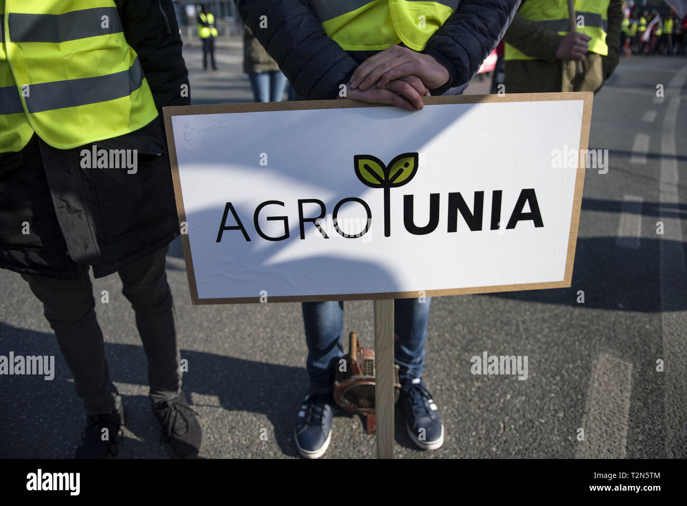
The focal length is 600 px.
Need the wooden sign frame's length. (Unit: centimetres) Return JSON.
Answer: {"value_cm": 77}
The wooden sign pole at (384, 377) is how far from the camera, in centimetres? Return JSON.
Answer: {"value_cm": 129}
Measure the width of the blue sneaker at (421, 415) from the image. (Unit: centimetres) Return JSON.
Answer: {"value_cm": 9}
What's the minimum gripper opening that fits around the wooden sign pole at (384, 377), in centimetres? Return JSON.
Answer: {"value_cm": 4}
